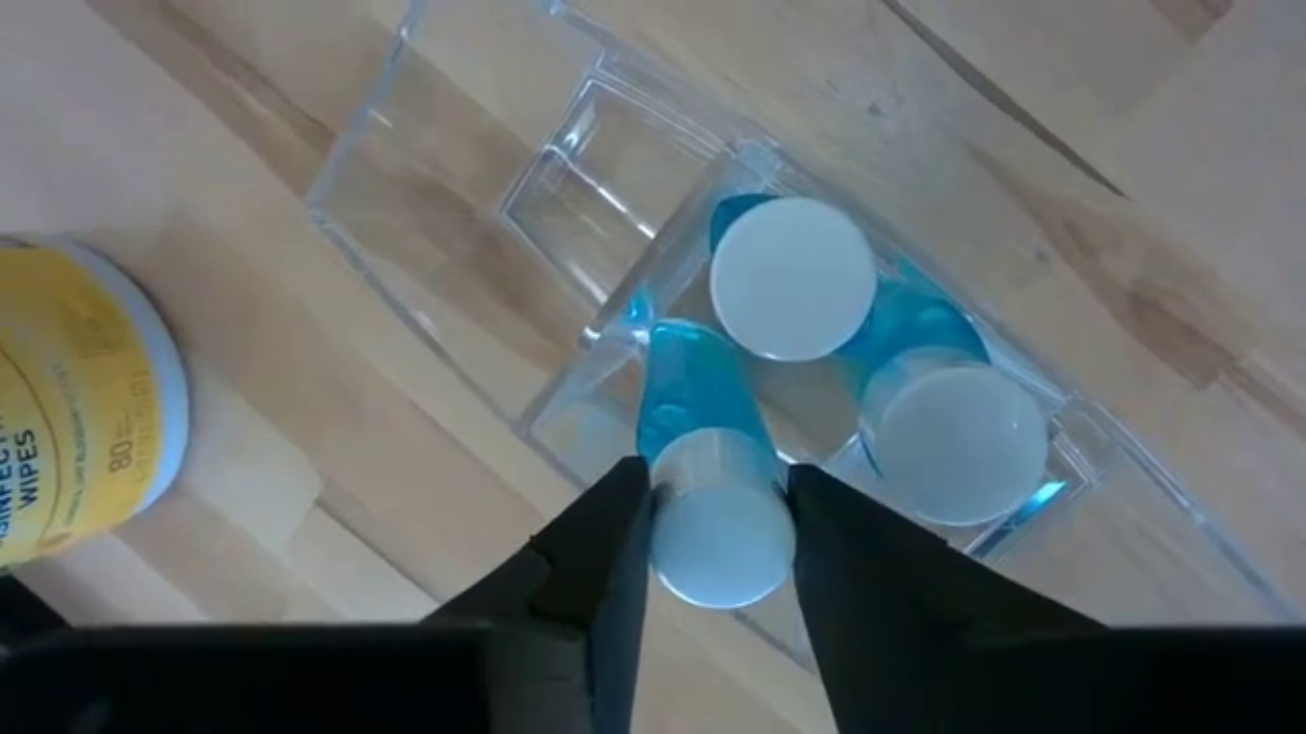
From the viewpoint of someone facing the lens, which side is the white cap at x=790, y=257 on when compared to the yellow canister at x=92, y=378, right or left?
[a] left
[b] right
a
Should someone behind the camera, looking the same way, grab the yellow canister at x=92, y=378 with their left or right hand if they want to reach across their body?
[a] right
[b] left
a
